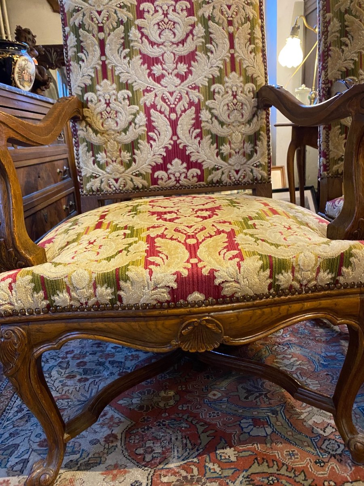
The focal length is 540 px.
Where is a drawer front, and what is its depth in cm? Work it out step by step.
Position in the image: (42, 174)
Edge pixels: (19, 182), (68, 166)
Apparent size = √((68 - 19)² + (182 - 166)²) = 52 px
Real size ≈ 18.8 cm
Distance = focal length × real size / apparent size = 540 × 18.8 / 52 = 195.2 cm
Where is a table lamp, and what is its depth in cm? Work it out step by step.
Position in the image: (297, 55)
Edge pixels: (296, 18), (311, 104)
Apparent size = √((311 - 296)² + (104 - 18)²) = 87 px
Real size ≈ 41.5 cm
Distance = focal length × real size / apparent size = 540 × 41.5 / 87 = 257.6 cm
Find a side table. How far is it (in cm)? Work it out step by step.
Position in the image: (298, 146)
Edge pixels: (294, 203), (300, 126)
Apparent size = √((300 - 294)² + (203 - 126)²) = 77 px
Real size ≈ 32.3 cm
Distance = focal length × real size / apparent size = 540 × 32.3 / 77 = 226.5 cm
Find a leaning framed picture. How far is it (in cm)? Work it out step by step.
Position in the image: (307, 197)
Edge pixels: (272, 192), (317, 201)
Apparent size = √((317 - 272)² + (201 - 192)²) = 46 px
Real size ≈ 23.8 cm
Distance = focal length × real size / apparent size = 540 × 23.8 / 46 = 279.4 cm
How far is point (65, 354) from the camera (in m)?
1.613
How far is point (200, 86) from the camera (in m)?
1.474
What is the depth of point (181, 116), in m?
1.477
